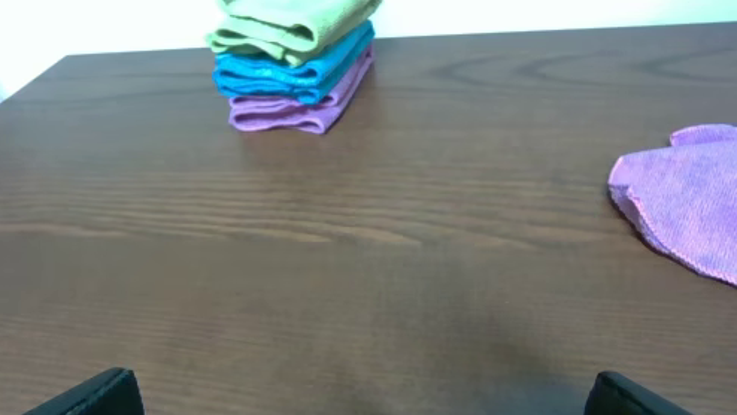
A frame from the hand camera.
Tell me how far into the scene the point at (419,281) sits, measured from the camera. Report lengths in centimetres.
About 30.1 centimetres.
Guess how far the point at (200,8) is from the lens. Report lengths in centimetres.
About 62.3 centimetres.
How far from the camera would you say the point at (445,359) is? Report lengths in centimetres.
About 25.8 centimetres.
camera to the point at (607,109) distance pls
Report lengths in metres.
About 0.426 metres.
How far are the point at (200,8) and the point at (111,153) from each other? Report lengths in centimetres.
About 26.4 centimetres.
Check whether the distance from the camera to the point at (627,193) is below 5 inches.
No.
